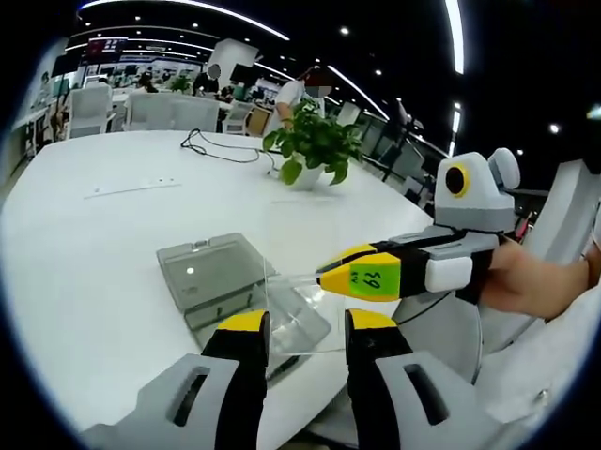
Query: How far is pixel (352, 244) from me, looking through this camera?
Options: 87.6 centimeters | 55.2 centimeters | 139.1 centimeters
Result: 55.2 centimeters
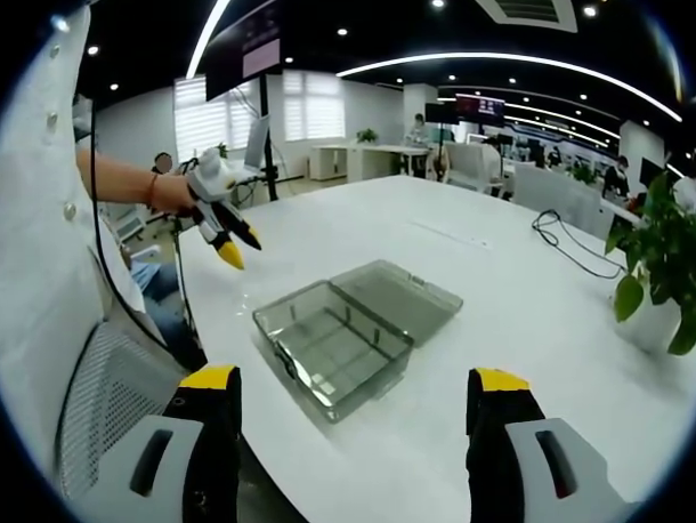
Query: How far is pixel (480, 120) from me, looking through this camera?
Options: 54.2 centimeters | 105.1 centimeters | 203.8 centimeters | 28.0 centimeters
Result: 203.8 centimeters
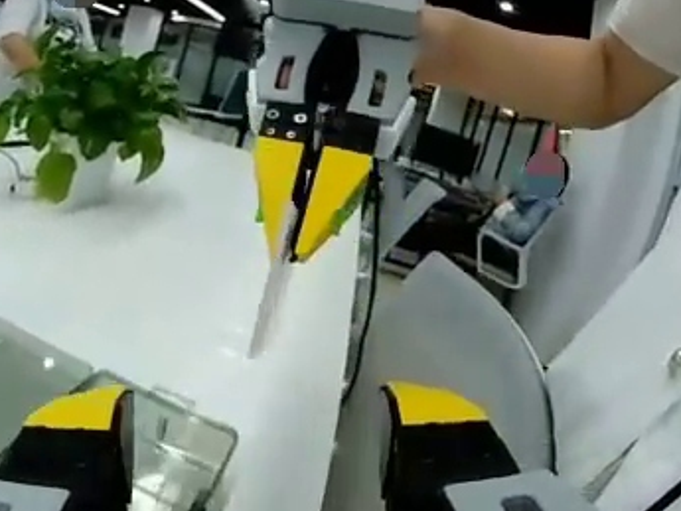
Query: How far is pixel (383, 50) from me, looking through this camera?
Options: 19.1 centimeters | 5.3 centimeters | 36.3 centimeters | 10.0 centimeters
Result: 19.1 centimeters
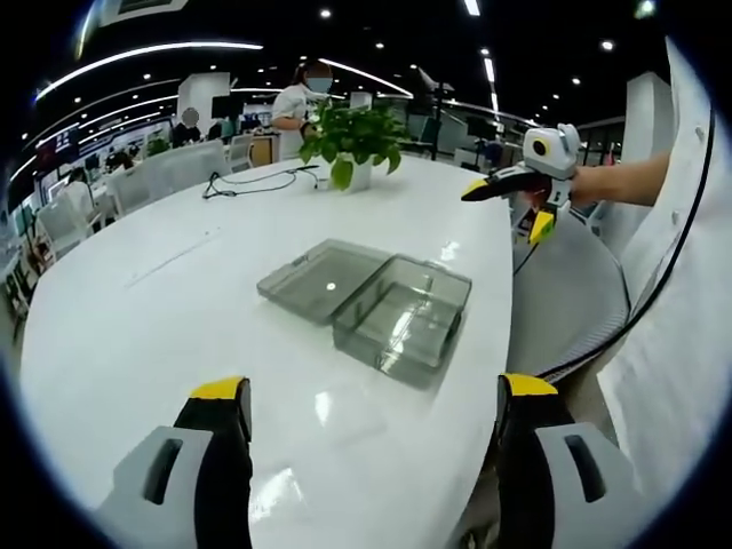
Query: How far is pixel (411, 302) from me, looking through this camera?
Options: 33.0 centimeters | 15.2 centimeters | 71.6 centimeters
Result: 33.0 centimeters
